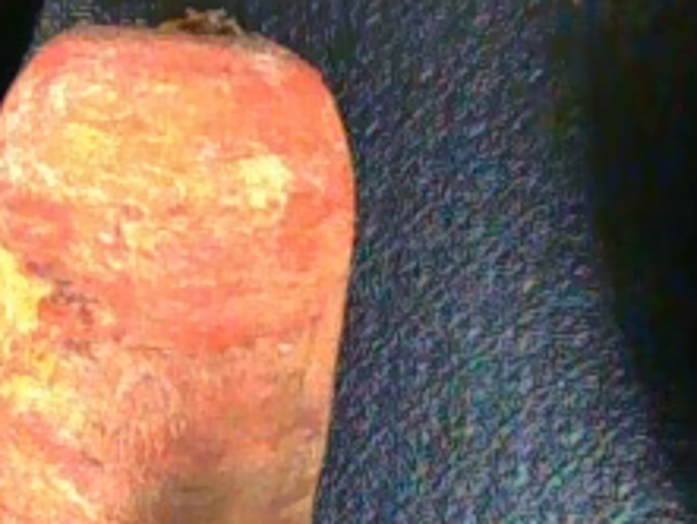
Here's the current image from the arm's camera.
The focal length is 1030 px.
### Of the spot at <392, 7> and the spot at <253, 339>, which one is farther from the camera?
spot at <392, 7>

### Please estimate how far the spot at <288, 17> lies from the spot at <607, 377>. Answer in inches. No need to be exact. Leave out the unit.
2

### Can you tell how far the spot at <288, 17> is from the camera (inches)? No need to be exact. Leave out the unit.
4

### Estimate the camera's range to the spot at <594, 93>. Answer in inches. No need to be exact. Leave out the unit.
4

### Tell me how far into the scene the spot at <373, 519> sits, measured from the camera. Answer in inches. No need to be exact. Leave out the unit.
4

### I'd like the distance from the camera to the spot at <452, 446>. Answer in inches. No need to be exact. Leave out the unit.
4

